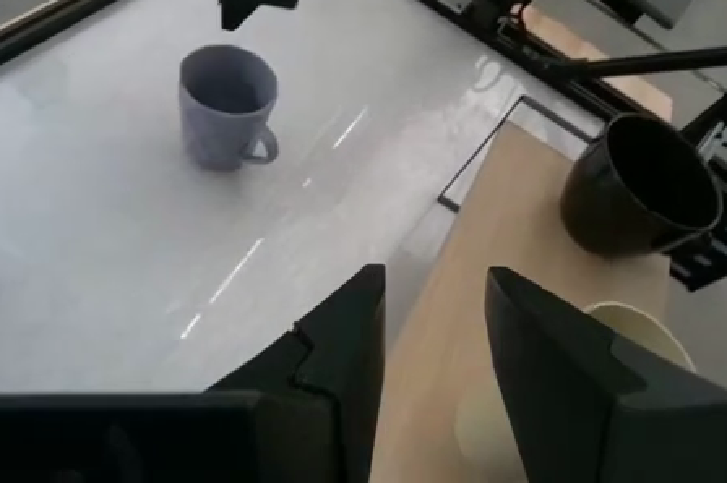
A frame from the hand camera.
Numbering the items starting from the image's right edge, which gets number 1, the beige cup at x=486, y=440 or the black mug? -> The black mug.
Suppose someone nudged the beige cup farther from the gripper. In the camera's view, would it shift right or left? -> Right.
Which way should the camera turn, left or right, for the black mug to still be visible after whatever is at the centre of the current view has left the frame? -> Right.
